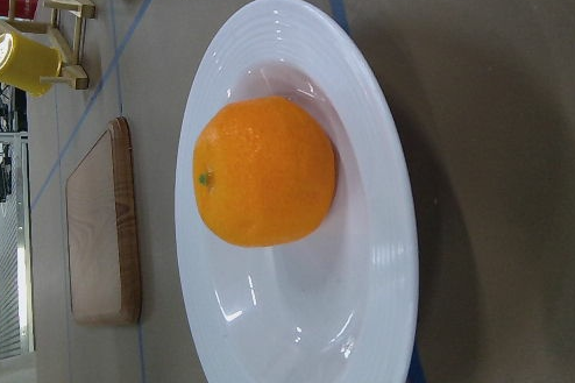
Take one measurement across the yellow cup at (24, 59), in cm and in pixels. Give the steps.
Physical span ≈ 6.7 cm
Edges: (13, 85), (33, 40)
Apparent span = sqrt((33 - 13)^2 + (85 - 40)^2) = 49 px
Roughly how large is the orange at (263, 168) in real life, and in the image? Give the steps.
Physical span ≈ 6.8 cm
Edges: (252, 99), (276, 243)
Apparent span = sqrt((276 - 252)^2 + (243 - 99)^2) = 146 px
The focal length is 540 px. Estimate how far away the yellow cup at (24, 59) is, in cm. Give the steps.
Distance = focal length * physical span / apparent span = 540 * 6.7 / 49 = 73.8 cm
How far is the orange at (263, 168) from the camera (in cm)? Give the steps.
Distance = focal length * physical span / apparent span = 540 * 6.8 / 146 = 25.2 cm
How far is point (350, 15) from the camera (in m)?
0.262
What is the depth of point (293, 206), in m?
0.237
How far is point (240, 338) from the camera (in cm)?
29.7
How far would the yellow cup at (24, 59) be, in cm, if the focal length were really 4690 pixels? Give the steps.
Distance = focal length * physical span / apparent span = 4690 * 6.7 / 49 = 641.3 cm
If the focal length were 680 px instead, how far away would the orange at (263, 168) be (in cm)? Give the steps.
Distance = focal length * physical span / apparent span = 680 * 6.8 / 146 = 31.7 cm
